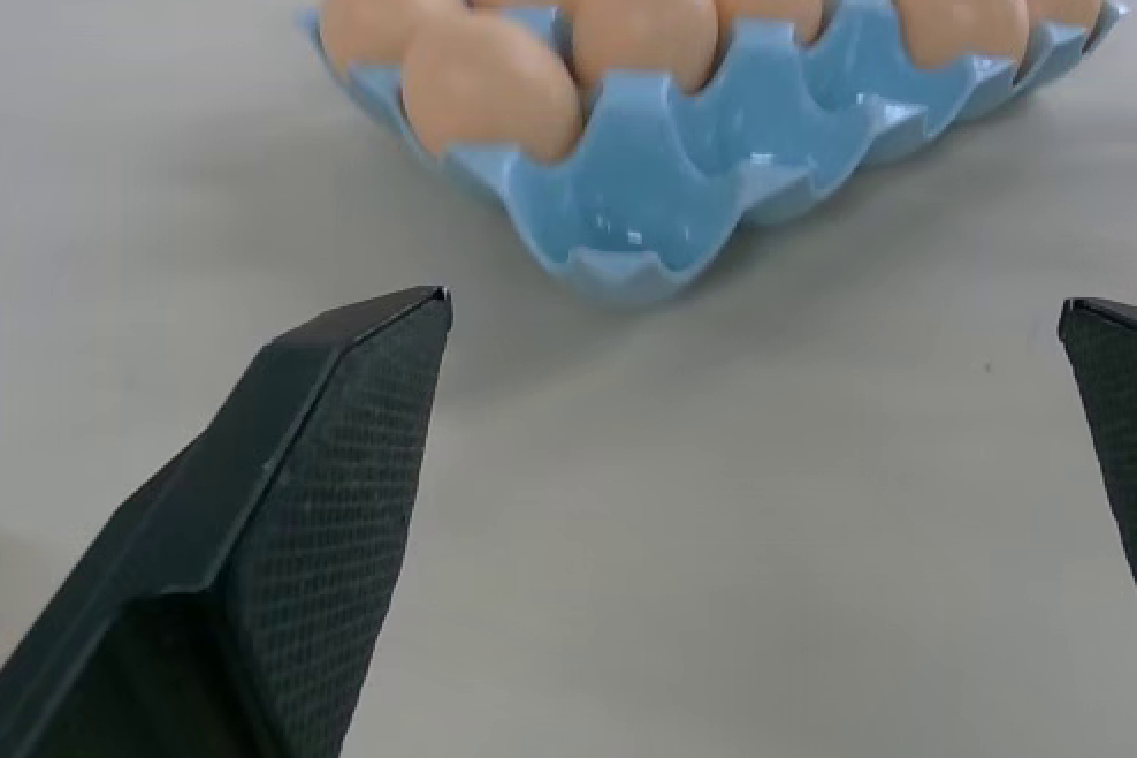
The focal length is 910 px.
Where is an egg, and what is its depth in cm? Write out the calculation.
Position in the image: (645, 10)
Edges: (577, 15), (717, 21)
Apparent size = sqrt((717 - 577)**2 + (21 - 15)**2) = 140 px
Real size ~ 3.5 cm
Depth = focal length * real size / apparent size = 910 * 3.5 / 140 = 22.8 cm
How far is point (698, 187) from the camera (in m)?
0.204
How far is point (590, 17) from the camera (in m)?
0.227
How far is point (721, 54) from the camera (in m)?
0.240
